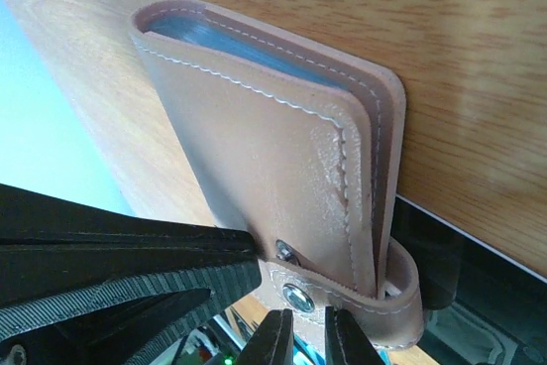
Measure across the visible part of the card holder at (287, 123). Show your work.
Physical size ≈ 8.1 cm
Opposite edges: (246, 17), (398, 347)
Size in pixels = sqrt((398 - 246)^2 + (347 - 17)^2) = 363 px
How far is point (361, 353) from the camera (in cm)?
6.9
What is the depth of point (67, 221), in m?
0.099
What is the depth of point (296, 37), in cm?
7.6
